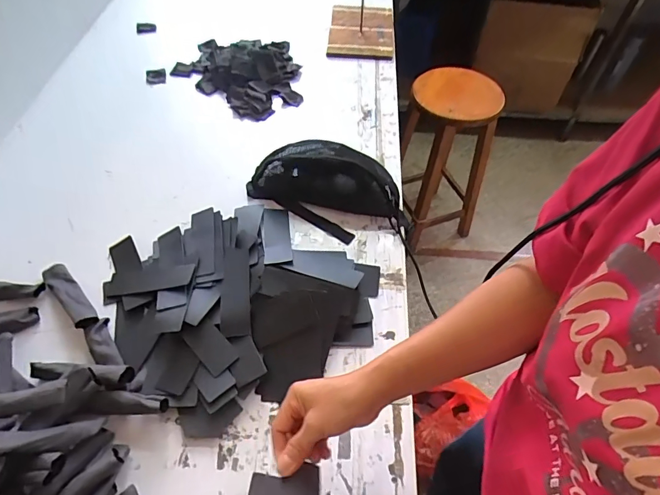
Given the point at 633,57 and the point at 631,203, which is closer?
the point at 631,203

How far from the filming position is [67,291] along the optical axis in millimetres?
691

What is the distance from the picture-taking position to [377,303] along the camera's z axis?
2.358ft

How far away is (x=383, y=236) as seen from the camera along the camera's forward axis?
81.0 centimetres

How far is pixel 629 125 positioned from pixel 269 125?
33.11 inches

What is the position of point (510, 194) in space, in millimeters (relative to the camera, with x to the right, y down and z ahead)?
(804, -237, 1930)

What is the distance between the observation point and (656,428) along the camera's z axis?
23.1 centimetres

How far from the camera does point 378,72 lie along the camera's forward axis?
113.7 cm

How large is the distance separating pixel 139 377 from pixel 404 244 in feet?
1.60

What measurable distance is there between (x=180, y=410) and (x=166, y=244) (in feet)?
0.97

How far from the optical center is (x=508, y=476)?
0.39 metres

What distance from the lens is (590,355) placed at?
0.28 meters

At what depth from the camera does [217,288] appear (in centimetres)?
68.9

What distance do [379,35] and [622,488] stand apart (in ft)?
4.01

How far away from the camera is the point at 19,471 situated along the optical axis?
49.6cm

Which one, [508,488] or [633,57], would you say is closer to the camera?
[508,488]

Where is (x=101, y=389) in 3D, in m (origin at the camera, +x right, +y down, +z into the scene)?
(-0.308, 0.191, 0.580)

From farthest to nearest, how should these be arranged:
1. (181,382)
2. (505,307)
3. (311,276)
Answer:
(311,276) > (181,382) > (505,307)

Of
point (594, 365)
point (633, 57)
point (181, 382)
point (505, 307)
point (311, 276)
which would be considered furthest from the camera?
point (633, 57)

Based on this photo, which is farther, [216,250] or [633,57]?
[633,57]

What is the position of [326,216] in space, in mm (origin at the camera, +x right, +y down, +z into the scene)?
(-6, -60, 835)

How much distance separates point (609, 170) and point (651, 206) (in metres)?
0.09

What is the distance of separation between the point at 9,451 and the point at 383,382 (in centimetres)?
42.3
